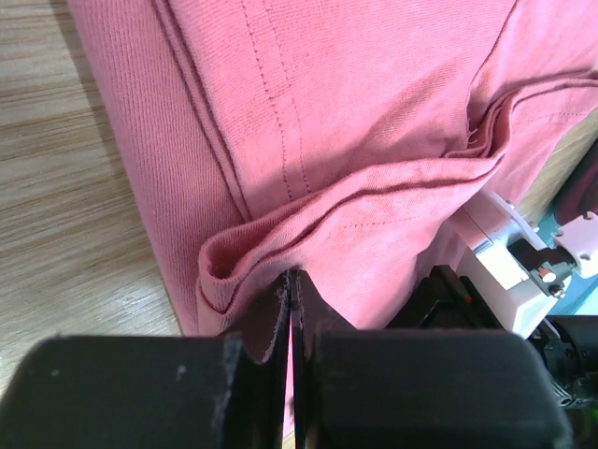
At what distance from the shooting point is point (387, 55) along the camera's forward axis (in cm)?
11.8

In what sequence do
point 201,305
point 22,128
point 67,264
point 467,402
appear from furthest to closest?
point 201,305
point 67,264
point 22,128
point 467,402

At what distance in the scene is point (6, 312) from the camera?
0.292ft

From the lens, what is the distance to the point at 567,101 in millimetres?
208

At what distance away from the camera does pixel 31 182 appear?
7.6 centimetres

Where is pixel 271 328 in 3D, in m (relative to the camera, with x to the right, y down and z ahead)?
(-0.006, 0.023, 0.083)

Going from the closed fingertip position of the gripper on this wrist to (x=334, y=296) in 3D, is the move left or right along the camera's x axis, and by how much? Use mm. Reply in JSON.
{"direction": "right", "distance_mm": 19}

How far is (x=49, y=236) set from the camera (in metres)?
0.085

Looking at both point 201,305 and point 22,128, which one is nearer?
point 22,128

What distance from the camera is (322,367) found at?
3.3cm

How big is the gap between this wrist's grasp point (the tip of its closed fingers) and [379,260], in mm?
45

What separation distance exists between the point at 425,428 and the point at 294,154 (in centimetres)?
9.7

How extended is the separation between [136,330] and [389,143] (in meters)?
0.113

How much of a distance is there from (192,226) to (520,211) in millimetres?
347

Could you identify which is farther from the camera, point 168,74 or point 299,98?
point 299,98

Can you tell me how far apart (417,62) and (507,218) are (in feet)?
0.271

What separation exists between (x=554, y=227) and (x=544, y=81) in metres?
0.303

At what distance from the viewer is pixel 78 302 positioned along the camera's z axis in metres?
0.100

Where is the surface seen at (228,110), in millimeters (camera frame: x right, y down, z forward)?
(-18, -29, 93)

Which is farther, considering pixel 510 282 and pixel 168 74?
pixel 510 282

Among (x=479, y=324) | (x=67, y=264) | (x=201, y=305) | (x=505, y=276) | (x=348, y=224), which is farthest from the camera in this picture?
(x=479, y=324)

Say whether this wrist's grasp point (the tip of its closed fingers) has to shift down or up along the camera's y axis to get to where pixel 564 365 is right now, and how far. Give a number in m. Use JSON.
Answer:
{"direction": "down", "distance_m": 0.061}

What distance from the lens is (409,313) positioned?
0.706ft

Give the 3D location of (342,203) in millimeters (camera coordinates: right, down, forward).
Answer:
(15, -8, 133)

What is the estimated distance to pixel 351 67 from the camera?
4.40 inches

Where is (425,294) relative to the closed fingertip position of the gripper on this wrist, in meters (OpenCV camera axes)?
(0.075, 0.020, 0.060)

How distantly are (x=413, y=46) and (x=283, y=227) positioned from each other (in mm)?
75
